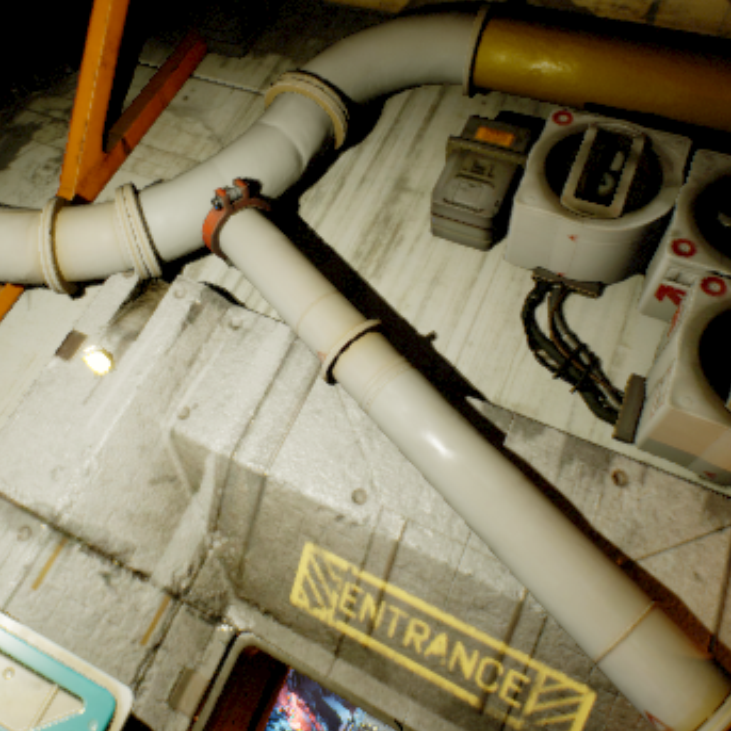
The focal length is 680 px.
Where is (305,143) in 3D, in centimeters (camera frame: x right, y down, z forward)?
(-40, -148, 434)

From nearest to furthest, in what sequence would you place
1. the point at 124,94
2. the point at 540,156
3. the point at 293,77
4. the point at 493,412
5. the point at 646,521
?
the point at 646,521 → the point at 493,412 → the point at 540,156 → the point at 293,77 → the point at 124,94

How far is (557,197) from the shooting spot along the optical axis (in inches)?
155

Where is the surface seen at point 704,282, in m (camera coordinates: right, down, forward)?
(1.71, -0.46, 3.67)

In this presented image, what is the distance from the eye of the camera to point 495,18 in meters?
4.53

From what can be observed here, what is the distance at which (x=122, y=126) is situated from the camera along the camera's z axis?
505 cm

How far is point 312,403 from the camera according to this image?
3884 mm

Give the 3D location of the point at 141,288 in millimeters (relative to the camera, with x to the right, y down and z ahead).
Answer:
(-1445, -504, 4235)

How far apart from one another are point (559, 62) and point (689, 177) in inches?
45.5

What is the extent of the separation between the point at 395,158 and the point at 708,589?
10.5 feet

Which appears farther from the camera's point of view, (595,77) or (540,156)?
(595,77)

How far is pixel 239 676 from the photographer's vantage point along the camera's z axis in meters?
4.23

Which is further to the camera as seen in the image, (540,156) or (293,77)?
(293,77)

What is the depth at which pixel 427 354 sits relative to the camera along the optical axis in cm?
428

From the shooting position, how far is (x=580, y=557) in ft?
10.3

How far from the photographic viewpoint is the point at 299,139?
4302mm

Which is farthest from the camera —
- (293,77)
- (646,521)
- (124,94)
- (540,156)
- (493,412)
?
(124,94)

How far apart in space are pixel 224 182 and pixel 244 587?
2.39 m

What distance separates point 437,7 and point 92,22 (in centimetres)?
273

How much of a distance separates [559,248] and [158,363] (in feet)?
8.08

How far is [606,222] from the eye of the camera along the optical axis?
12.7ft

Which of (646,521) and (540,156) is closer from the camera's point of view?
(646,521)

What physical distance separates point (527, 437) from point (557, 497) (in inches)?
12.5
